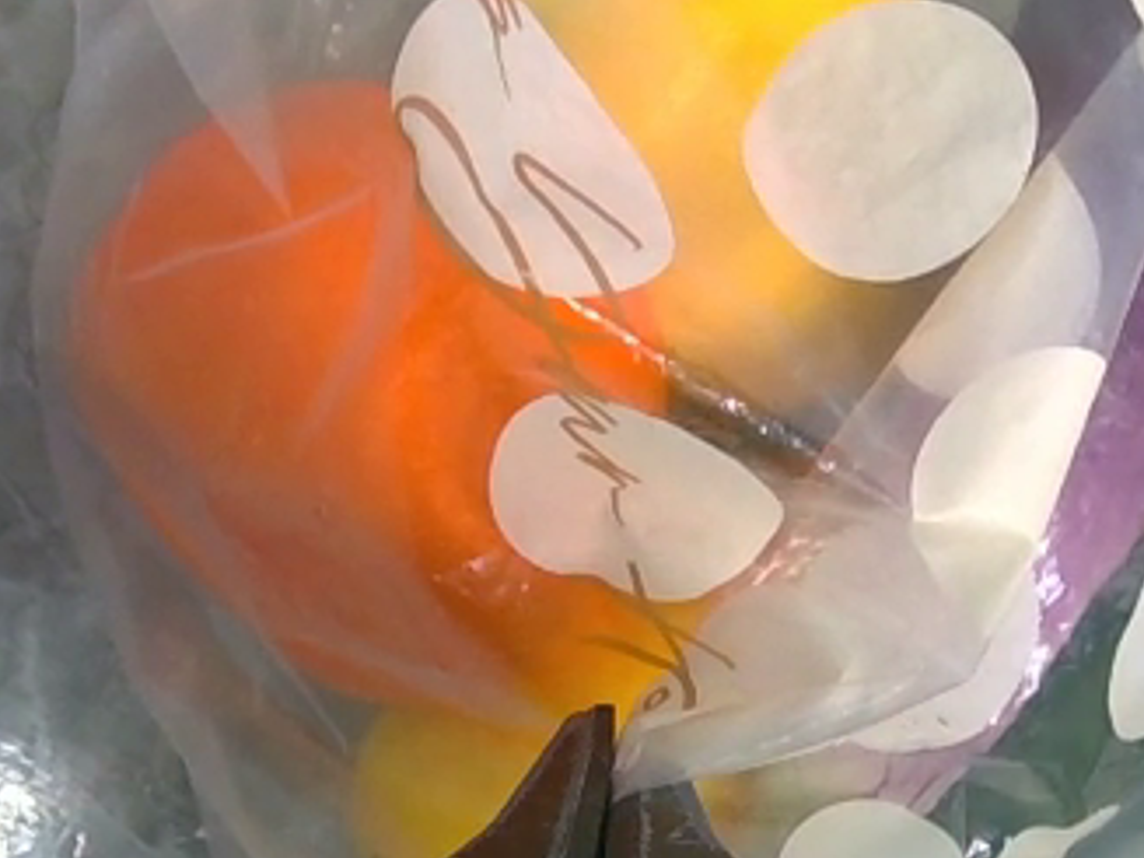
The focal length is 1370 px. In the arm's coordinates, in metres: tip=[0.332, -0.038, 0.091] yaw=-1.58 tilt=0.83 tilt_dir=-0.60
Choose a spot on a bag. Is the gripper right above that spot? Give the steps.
Bag: pixel (809, 113)
Going straight down, the gripper lands at: (564, 720)
Error right in the picture ~ 0.026 m
Error up in the picture ~ 0.069 m
Picture right, in the arm's axes = (cos(yaw), sin(yaw)) = (cos(-1.58), sin(-1.58)) = (-0.009, -1.000)
Picture up, in the arm's axes = (-sin(yaw), cos(yaw)) = (1.000, -0.009)
Move = error right * picture right + error up * picture up = 0.026 * (-0.009, -1.000) + 0.069 * (1.000, -0.009) = (0.069, -0.027) m
Goal = tip + move = (0.332, -0.038) + (0.069, -0.027) = (0.401, -0.065) m
Length of the move = sqrt(0.069**2 + (-0.027)**2) = 0.074 m
Lined up (within 0.02 m)? 0.074 >= 0.02, so no
